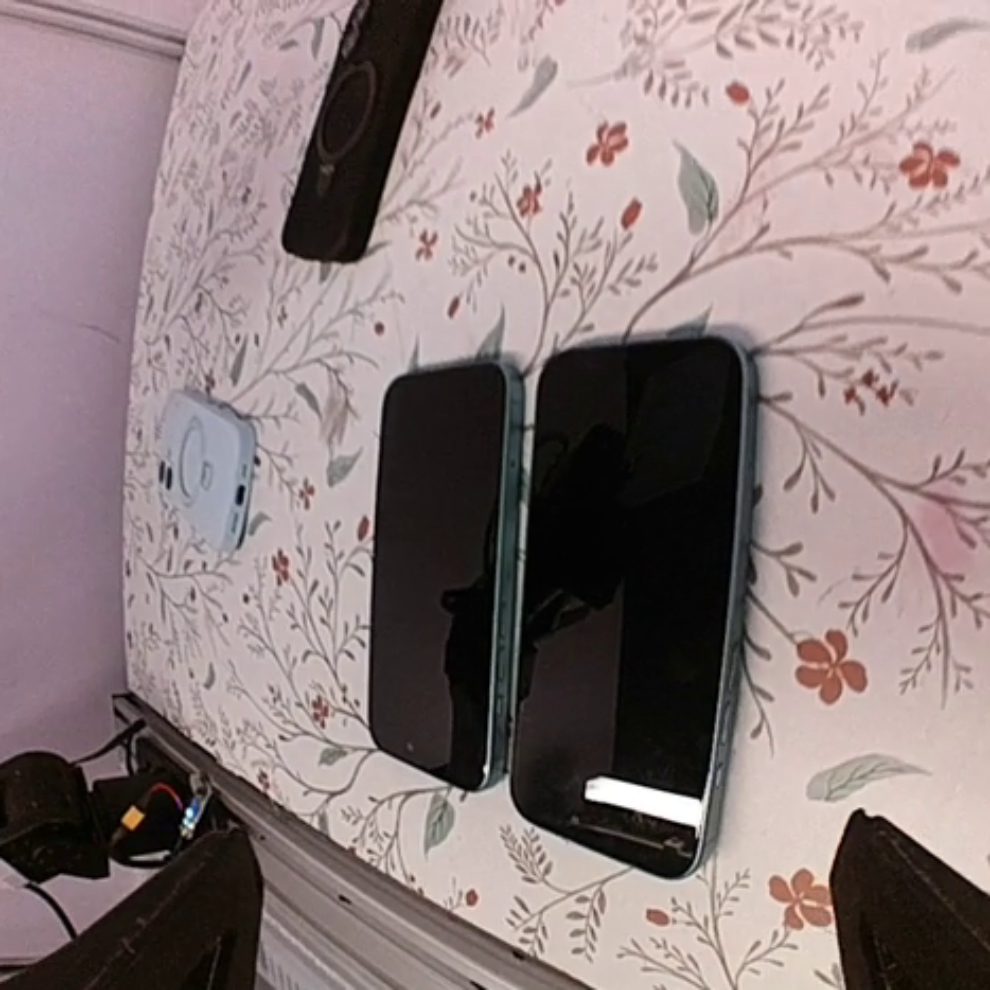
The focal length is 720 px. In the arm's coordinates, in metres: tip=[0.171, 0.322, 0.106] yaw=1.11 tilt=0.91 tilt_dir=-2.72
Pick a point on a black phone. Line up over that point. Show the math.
Black phone: pixel (643, 439)
Going straight down, the gripper lands at: (821, 739)
Offset right in the picture ~ -0.044 m
Offset up in the picture ~ 0.077 m
Picture right, in the arm's axes = (cos(yaw), sin(yaw)) = (cos(1.11), sin(1.11)) = (0.445, 0.896)
Picture up, in the arm's axes = (-sin(yaw), cos(yaw)) = (-0.896, 0.445)
Move = offset right * picture right + offset up * picture up = -0.044 * (0.445, 0.896) + 0.077 * (-0.896, 0.445) = (-0.089, -0.005) m
Goal = tip + move = (0.171, 0.322) + (-0.089, -0.005) = (0.082, 0.317) m
Distance to move = sqrt((-0.089)**2 + (-0.005)**2) = 0.089 m
Lined up already (within 0.02 m)? 0.089 >= 0.02, so no
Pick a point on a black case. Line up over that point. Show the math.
Black case: pixel (384, 47)
Going straight down, the gripper lands at: (821, 739)
Offset right in the picture ~ -0.168 m
Offset up in the picture ~ 0.286 m
Picture right, in the arm's axes = (cos(yaw), sin(yaw)) = (cos(1.11), sin(1.11)) = (0.445, 0.896)
Picture up, in the arm's axes = (-sin(yaw), cos(yaw)) = (-0.896, 0.445)
Move = offset right * picture right + offset up * picture up = -0.168 * (0.445, 0.896) + 0.286 * (-0.896, 0.445) = (-0.331, -0.023) m
Goal = tip + move = (0.171, 0.322) + (-0.331, -0.023) = (-0.160, 0.299) m
Distance to move = sqrt((-0.331)**2 + (-0.023)**2) = 0.332 m
Lined up already (within 0.02 m)? 0.332 >= 0.02, so no
